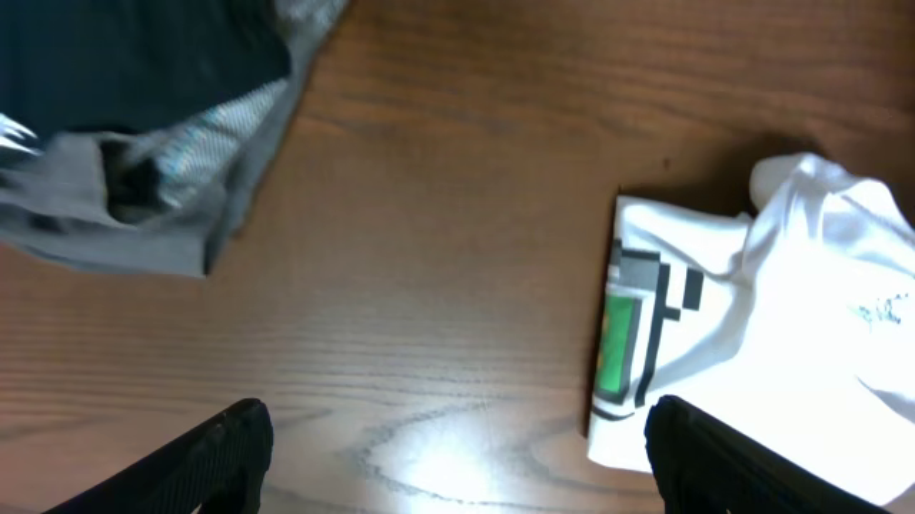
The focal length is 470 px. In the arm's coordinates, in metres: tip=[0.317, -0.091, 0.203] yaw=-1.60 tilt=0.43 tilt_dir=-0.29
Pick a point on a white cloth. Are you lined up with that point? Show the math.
White cloth: pixel (787, 343)
Going straight down, the gripper lands at: (421, 292)
Gap right in the picture: about 0.213 m
Gap up in the picture: about -0.023 m
Picture right, in the arm's axes = (cos(yaw), sin(yaw)) = (cos(-1.60), sin(-1.60)) = (-0.029, -1.000)
Picture up, in the arm's axes = (-sin(yaw), cos(yaw)) = (1.000, -0.029)
Move = gap right * picture right + gap up * picture up = 0.213 * (-0.029, -1.000) + (-0.023) * (1.000, -0.029) = (-0.029, -0.212) m
Target = tip + move = (0.317, -0.091) + (-0.029, -0.212) = (0.288, -0.303) m
Distance to move = sqrt((-0.029)^2 + (-0.212)^2) = 0.214 m
Lined up (within 0.02 m)? 0.214 >= 0.02, so no
